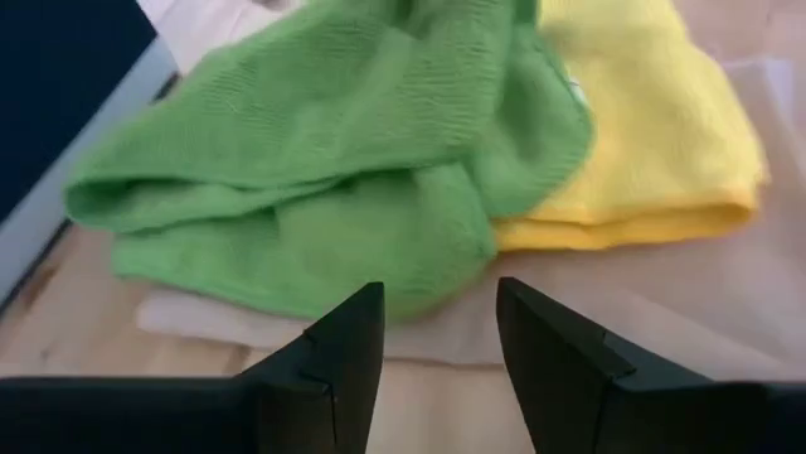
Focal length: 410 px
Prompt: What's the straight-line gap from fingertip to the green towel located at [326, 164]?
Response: ~6.7 centimeters

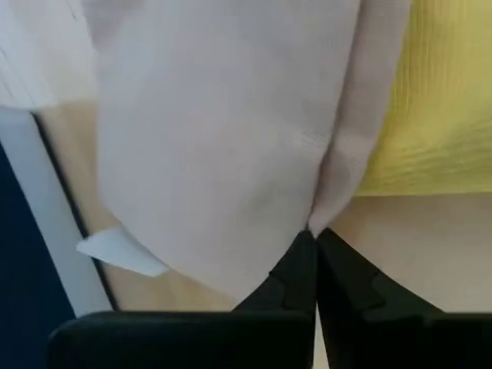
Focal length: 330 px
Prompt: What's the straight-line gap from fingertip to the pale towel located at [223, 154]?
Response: ~5.6 centimeters

